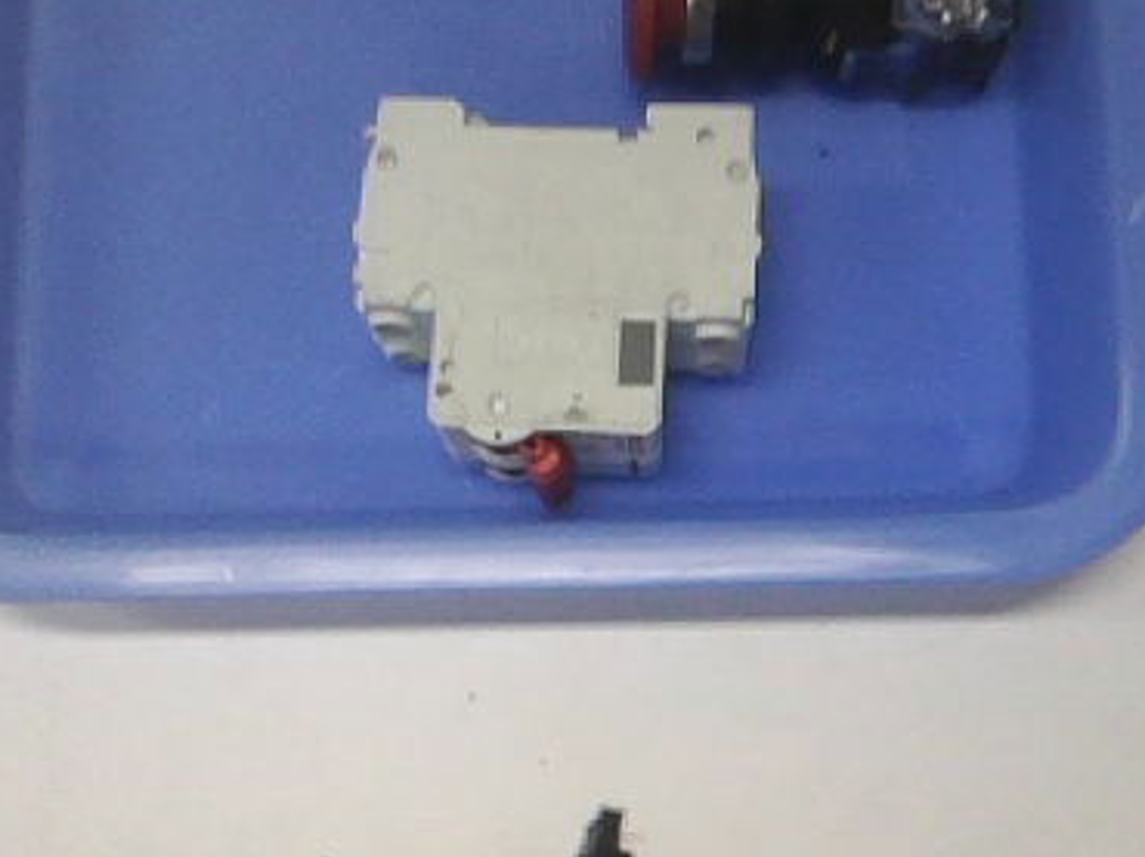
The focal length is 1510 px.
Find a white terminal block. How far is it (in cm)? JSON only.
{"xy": [546, 264], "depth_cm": 28.9}
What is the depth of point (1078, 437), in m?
0.295
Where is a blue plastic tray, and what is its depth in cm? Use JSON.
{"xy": [125, 394], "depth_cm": 32.8}
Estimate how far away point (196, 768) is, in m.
0.320
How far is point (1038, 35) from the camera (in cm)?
31.9
